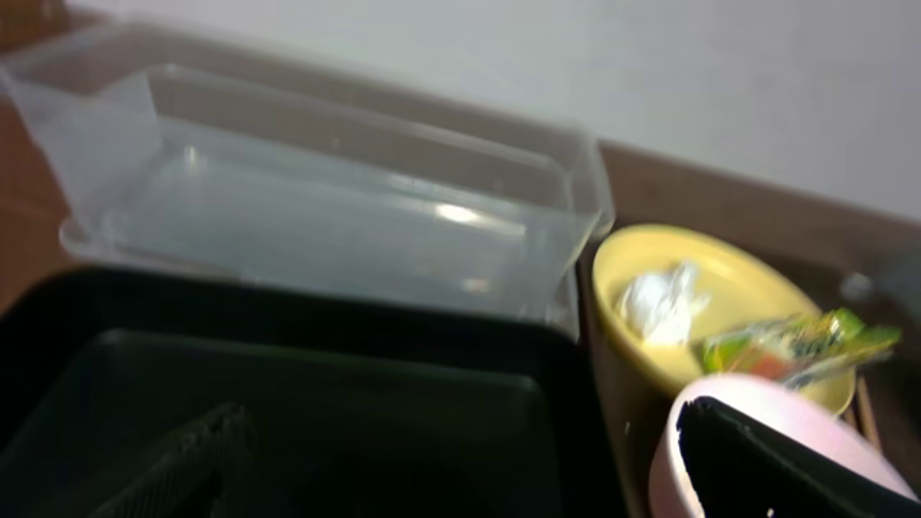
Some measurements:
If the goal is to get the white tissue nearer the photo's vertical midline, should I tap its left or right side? right
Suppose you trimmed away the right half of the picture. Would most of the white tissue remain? no
